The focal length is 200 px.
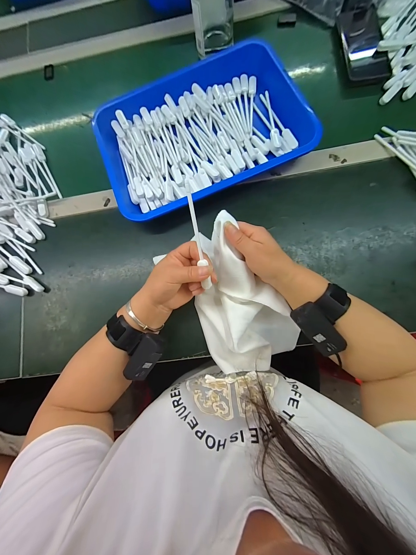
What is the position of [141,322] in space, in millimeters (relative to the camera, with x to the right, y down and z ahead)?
(-95, 64, 294)

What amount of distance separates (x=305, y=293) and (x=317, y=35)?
1.847 ft

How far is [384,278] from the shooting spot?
13.17 inches

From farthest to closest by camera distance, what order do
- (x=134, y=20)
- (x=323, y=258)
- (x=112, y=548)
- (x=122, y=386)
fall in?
(x=134, y=20) → (x=323, y=258) → (x=122, y=386) → (x=112, y=548)

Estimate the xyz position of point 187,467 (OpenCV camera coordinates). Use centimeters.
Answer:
(-2.0, 18.0, 19.4)

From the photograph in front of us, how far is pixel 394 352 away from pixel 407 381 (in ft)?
0.126

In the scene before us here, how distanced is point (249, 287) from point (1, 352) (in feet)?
1.521

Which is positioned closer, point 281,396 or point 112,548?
point 112,548

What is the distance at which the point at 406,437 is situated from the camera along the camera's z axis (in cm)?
19.3

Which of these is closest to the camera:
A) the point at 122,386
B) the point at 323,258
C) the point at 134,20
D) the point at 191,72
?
the point at 122,386

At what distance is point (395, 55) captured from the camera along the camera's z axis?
394 mm

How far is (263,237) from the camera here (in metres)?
0.286

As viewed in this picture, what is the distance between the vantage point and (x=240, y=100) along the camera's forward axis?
15.88 inches

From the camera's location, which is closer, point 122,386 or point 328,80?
point 122,386

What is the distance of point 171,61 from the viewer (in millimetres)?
504

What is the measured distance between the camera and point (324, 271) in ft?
1.131

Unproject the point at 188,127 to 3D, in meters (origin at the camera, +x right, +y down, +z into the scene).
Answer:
(-0.039, -0.293, 0.401)

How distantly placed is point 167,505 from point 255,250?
0.267m

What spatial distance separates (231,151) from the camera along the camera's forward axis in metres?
0.378

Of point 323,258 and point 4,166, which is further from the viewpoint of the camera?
point 4,166

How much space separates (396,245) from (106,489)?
1.602 feet

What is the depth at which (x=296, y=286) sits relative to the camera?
27.8 cm

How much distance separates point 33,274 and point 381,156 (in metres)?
0.675
